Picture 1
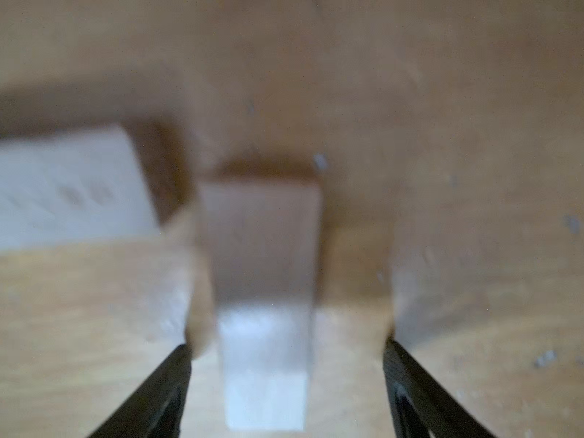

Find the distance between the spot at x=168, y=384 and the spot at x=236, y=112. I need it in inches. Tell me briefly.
They're about 3.1 inches apart.
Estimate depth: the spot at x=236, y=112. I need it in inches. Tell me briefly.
Looks like 2.4 inches.
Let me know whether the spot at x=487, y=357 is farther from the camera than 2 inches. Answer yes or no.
Yes
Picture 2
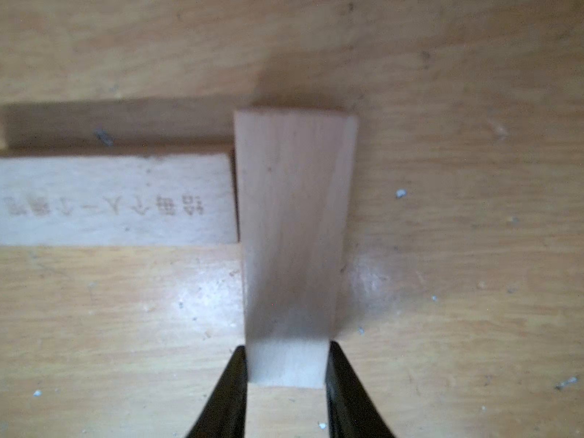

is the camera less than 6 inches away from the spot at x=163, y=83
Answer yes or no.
Yes
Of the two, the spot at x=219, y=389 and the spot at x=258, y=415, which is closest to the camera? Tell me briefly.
the spot at x=219, y=389
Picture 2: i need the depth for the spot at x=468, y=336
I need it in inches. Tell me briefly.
The depth is 3.9 inches.
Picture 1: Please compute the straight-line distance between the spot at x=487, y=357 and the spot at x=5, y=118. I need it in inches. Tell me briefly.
Around 6.6 inches, point to point.
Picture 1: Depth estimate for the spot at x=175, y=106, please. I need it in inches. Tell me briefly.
Depth: 2.3 inches.
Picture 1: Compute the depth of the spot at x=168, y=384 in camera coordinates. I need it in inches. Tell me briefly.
Maybe 3.0 inches.
